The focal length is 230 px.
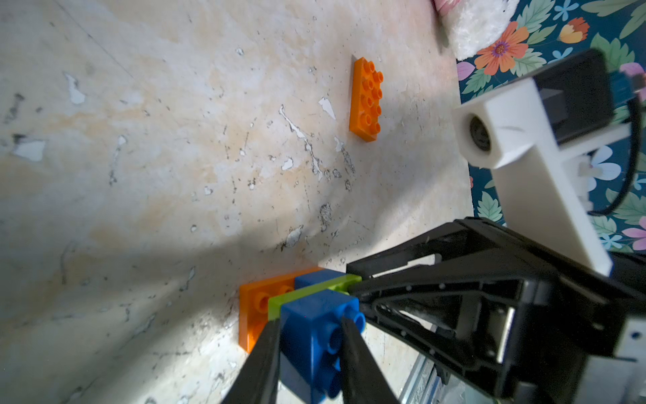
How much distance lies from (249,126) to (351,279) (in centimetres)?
9.2

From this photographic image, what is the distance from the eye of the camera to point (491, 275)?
8.9cm

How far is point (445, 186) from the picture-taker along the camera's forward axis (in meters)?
0.33

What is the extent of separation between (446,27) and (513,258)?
376 millimetres

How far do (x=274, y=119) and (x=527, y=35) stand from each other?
557 mm

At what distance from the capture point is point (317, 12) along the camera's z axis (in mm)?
151

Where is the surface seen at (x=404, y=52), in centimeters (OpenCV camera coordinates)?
(9.9, -15.0, 23.9)

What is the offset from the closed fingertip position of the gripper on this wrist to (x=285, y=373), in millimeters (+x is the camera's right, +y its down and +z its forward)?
(-10, 9, -11)

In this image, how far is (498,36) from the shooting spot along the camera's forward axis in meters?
0.36

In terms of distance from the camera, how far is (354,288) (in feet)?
0.38

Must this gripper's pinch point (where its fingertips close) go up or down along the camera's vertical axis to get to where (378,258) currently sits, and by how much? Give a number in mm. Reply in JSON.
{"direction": "up", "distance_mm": 21}

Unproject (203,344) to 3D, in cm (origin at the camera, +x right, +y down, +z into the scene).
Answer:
(-4.8, 5.9, 10.1)

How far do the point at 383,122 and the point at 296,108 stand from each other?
0.345 feet

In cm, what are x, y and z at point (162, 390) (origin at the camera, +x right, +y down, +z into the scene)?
(-6.0, 7.0, 9.0)

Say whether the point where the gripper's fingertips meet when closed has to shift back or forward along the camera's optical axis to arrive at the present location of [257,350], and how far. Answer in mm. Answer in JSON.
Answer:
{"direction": "back", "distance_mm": 21}

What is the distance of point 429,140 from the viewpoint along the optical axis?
289 millimetres

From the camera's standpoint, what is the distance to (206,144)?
0.10m

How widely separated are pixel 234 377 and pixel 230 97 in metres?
0.13

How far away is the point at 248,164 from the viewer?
0.381 feet

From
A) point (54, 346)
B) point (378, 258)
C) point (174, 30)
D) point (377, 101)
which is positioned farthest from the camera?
point (377, 101)

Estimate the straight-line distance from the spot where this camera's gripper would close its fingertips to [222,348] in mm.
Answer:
45

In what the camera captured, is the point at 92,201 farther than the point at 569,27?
No

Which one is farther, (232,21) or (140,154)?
(232,21)

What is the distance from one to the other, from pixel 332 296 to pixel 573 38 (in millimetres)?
592

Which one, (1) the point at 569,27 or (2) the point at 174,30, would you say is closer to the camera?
(2) the point at 174,30

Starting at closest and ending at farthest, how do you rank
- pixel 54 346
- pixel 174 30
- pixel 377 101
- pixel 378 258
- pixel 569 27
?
pixel 54 346 < pixel 174 30 < pixel 378 258 < pixel 377 101 < pixel 569 27

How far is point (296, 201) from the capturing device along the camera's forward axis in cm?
13.8
